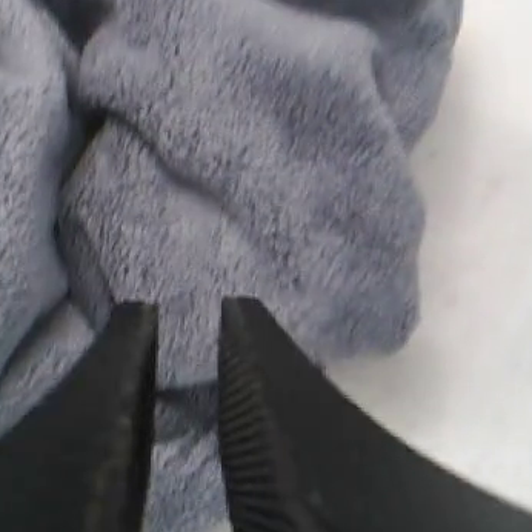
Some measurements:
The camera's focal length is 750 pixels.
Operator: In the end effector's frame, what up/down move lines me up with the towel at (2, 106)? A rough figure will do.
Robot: 1 in up
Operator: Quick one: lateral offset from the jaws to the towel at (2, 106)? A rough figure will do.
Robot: 2 in to the left
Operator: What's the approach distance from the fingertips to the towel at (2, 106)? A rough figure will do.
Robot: roughly 3 in
